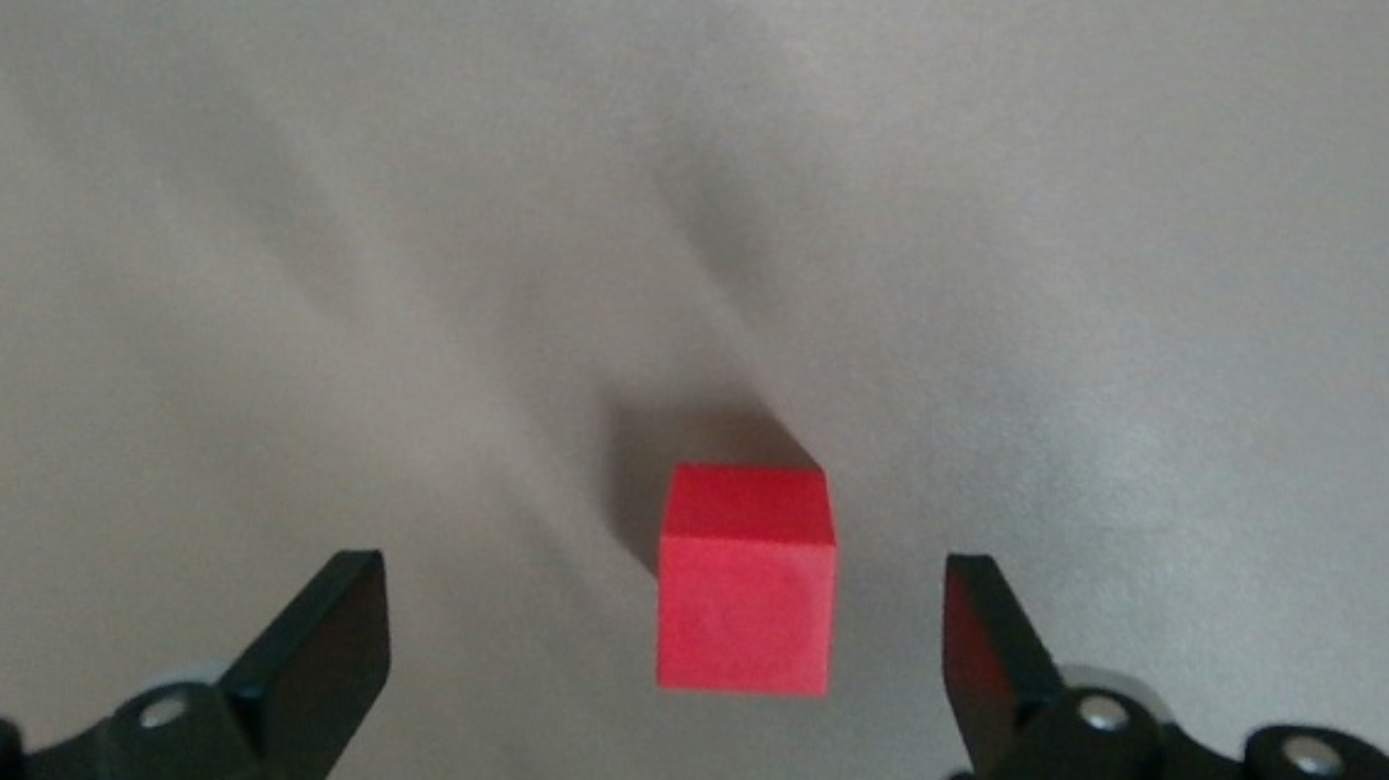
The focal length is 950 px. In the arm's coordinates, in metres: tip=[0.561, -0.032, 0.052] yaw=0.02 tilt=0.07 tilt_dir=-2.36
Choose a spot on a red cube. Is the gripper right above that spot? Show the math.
Red cube: at (747, 578)
Spot straight below the gripper: (671, 595)
Error right in the picture ≈ 0.014 m
Error up in the picture ≈ 0.003 m
Picture right, in the arm's axes = (cos(yaw), sin(yaw)) = (cos(0.02), sin(0.02)) = (1.000, 0.020)
Picture up, in the arm's axes = (-sin(yaw), cos(yaw)) = (-0.020, 1.000)
Move = error right × picture right + error up × picture up = 0.014 × (1.000, 0.020) + 0.003 × (-0.020, 1.000) = (0.014, 0.003) m
Target = tip + move = (0.561, -0.032) + (0.014, 0.003) = (0.575, -0.029) m
Length of the move = √(0.014² + 0.003²) = 0.014 m
Lined up (within 0.02 m)? 0.014 < 0.02, so yes
